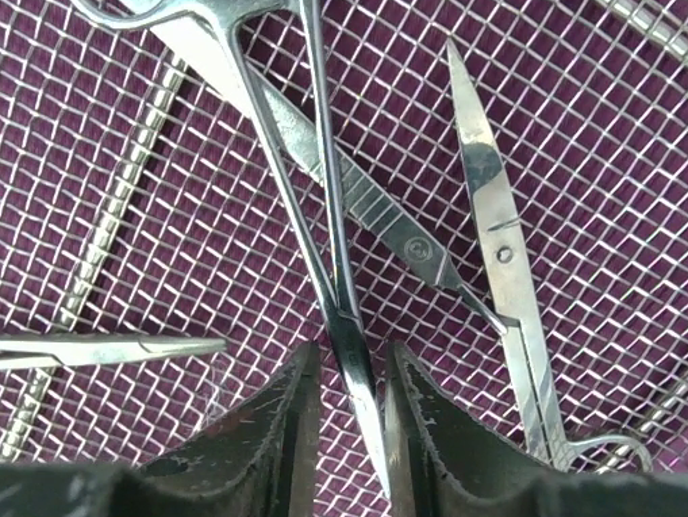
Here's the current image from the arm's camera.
The spot at pixel [292, 268] has a depth from the camera of 14.4 cm.
The spot at pixel [602, 87] lies at a distance from the spot at pixel [329, 33] of about 6.1 cm.
Seen from the camera, of the spot at pixel [598, 52] and the spot at pixel [637, 445] the further one is the spot at pixel [637, 445].
In camera coordinates, the spot at pixel [329, 33] has a depth of 12.5 cm.
Relative to the camera, the spot at pixel [602, 87] sits at a depth of 12.6 cm.
Looking through the camera, the spot at pixel [592, 152] is about 13.0 cm away.
The spot at pixel [607, 259] lies at a distance from the spot at pixel [598, 52] of about 4.8 cm.
